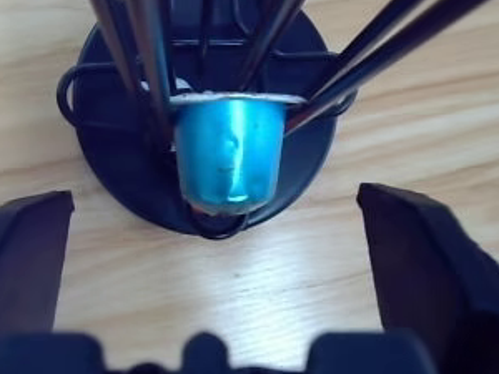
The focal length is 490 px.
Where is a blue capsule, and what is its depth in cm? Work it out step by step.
Pixel: (233, 148)
Opposite edges: (230, 214), (236, 91)
Apparent span = √((236 − 230)² + (214 − 91)²) = 123 px
Actual span ≈ 2.8 cm
Distance = focal length × actual span / apparent span = 490 × 2.8 / 123 = 11.2 cm
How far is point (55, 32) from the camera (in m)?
0.206
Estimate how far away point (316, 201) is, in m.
0.214
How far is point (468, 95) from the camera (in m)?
0.217
